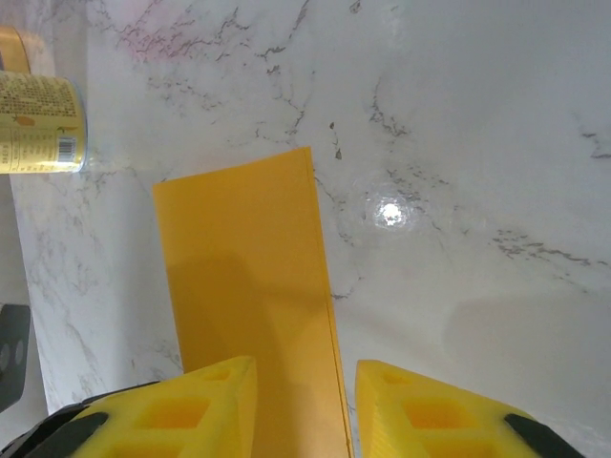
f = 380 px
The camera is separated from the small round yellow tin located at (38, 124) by 10.3 in.
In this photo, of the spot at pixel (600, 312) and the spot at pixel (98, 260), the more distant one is the spot at pixel (98, 260).
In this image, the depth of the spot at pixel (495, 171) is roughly 3.7 in.
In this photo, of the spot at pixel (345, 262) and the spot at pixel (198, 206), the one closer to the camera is the spot at pixel (345, 262).
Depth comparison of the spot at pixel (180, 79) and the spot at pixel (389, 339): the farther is the spot at pixel (180, 79).
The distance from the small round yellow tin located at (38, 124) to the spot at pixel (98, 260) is 4.3 in.
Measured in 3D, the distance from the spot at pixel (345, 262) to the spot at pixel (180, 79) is 5.0 in.
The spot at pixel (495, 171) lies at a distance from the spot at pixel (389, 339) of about 2.4 in.
